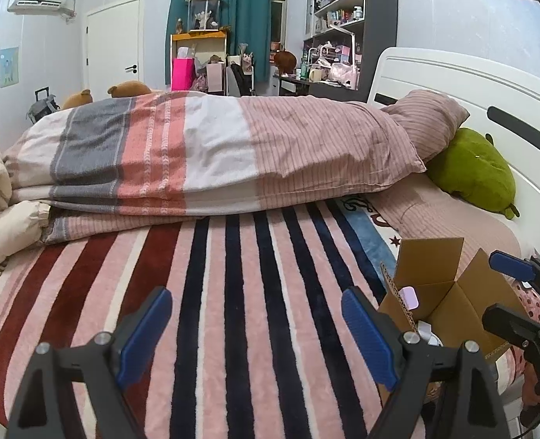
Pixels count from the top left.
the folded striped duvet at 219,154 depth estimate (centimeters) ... 51.4
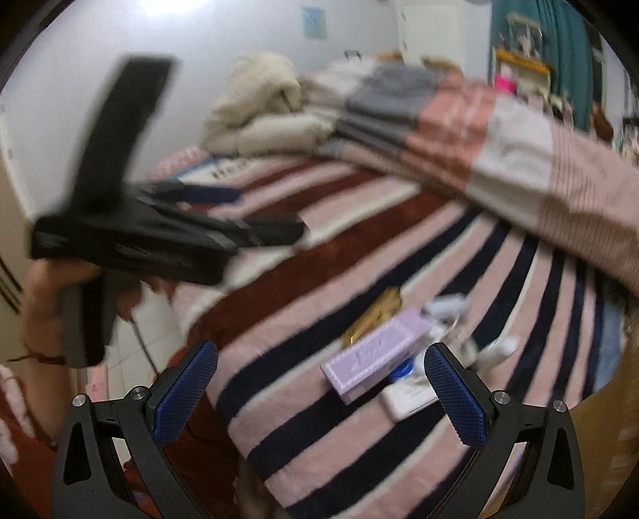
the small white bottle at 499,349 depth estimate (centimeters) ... 17.4
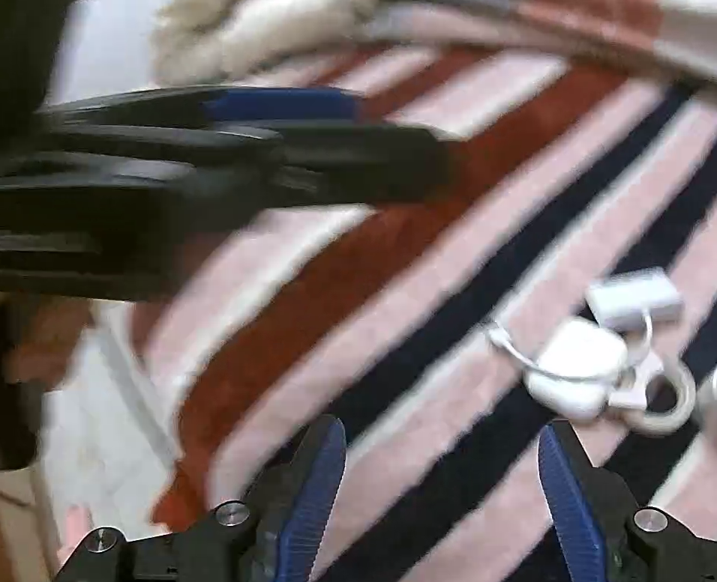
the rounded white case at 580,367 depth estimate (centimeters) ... 20.9
